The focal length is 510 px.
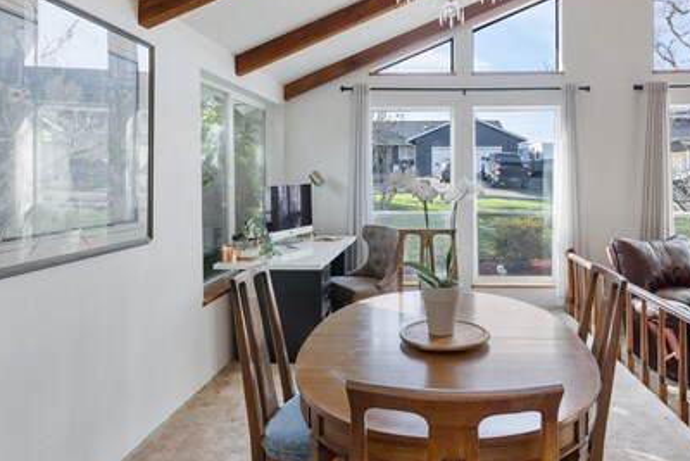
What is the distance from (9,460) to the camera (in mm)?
1977

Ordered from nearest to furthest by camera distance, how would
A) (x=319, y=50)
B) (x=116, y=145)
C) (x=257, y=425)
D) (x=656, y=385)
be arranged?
(x=257, y=425) < (x=116, y=145) < (x=656, y=385) < (x=319, y=50)

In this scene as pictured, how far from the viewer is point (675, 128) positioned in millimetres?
4840

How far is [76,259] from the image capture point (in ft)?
7.27

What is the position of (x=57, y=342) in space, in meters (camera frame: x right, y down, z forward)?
(-1.10, 0.42, 2.17)

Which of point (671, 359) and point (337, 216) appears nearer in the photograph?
point (671, 359)

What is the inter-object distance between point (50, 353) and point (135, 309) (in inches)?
22.2

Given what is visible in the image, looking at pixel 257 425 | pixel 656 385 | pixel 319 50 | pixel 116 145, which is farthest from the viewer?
pixel 319 50

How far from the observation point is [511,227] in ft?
17.1

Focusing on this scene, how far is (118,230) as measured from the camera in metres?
2.49

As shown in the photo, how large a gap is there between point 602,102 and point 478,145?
131 cm

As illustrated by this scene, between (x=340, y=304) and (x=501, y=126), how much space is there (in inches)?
97.3

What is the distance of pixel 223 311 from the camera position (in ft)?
12.6

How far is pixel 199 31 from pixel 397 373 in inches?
102

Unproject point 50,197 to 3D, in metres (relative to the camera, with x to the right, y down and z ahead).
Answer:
(-1.11, -0.14, 2.08)

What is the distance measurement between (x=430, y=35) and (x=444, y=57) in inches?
11.1

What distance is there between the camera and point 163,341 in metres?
2.98

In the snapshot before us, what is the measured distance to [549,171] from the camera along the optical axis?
506 centimetres

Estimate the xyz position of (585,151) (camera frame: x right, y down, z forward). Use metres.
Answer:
(2.44, -0.80, 4.90)

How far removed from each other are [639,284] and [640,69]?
233 cm

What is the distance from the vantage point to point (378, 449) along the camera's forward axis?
1.28m

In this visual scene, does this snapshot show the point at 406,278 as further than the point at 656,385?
Yes

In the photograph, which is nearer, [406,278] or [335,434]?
[335,434]
